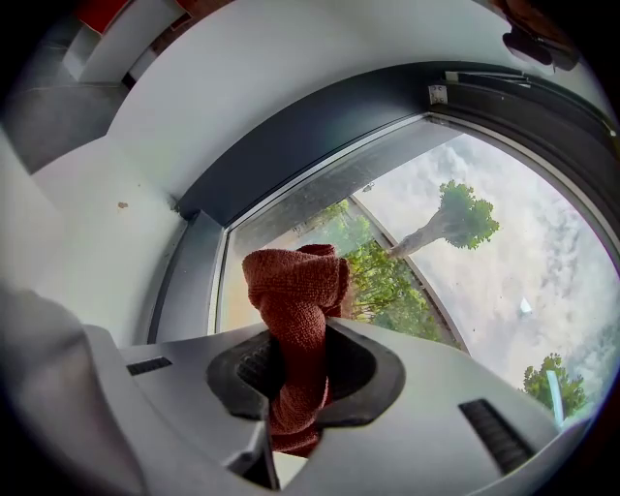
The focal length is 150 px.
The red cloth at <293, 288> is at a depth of 0.082 m.
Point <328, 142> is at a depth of 0.246 m.
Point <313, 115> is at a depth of 0.213 m.
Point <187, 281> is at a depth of 0.174 m.
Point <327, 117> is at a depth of 0.217 m.
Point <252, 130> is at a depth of 0.211 m.
